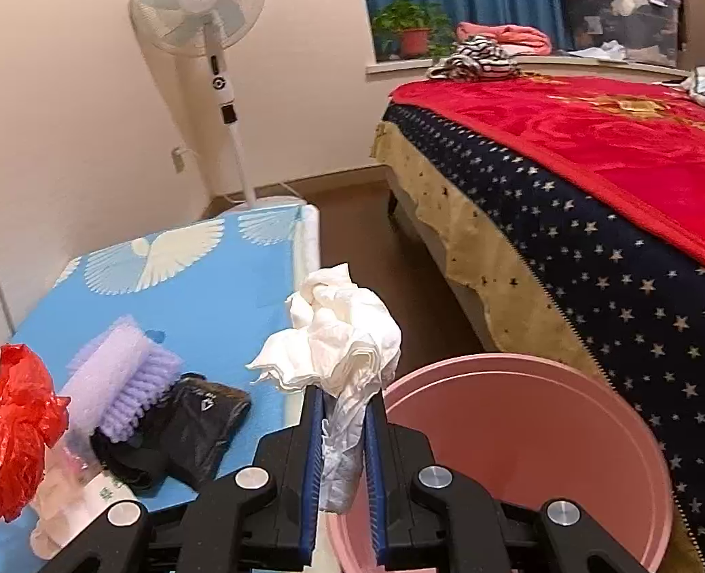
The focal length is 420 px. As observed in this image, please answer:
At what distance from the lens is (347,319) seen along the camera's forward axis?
12.7 centimetres

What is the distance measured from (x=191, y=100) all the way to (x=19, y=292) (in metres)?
1.209

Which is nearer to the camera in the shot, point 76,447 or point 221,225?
point 76,447

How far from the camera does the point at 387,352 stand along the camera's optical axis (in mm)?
119

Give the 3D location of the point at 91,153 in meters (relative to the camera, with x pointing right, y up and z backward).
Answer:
(-0.585, 0.304, -0.776)

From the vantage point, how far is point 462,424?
0.364 meters

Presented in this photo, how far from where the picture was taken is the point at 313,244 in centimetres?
54.9

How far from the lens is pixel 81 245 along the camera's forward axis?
0.714 meters

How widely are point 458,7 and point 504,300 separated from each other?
6.883 feet

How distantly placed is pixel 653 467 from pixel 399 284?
91.6cm

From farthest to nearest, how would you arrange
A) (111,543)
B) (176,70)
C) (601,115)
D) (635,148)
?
(176,70) → (601,115) → (635,148) → (111,543)

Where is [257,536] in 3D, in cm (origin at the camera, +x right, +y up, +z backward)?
(-1.7, -4.4, -6.3)

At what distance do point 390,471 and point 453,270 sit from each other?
57.8cm

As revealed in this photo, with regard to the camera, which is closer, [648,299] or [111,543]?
[111,543]

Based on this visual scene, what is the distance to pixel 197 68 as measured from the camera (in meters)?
1.397

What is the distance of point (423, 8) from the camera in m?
1.602

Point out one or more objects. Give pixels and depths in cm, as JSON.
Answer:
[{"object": "purple scrub brush", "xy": [125, 383], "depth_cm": 26.4}, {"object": "crumpled white tissue", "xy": [342, 328], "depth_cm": 12.1}, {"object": "black wrapper", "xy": [200, 417], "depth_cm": 29.3}, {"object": "wall", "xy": [3, 124], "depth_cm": 47.0}, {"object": "pink bin", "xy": [532, 464], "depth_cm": 35.7}, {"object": "standing fan", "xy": [206, 9], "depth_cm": 102.6}]

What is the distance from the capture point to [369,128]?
1632 mm
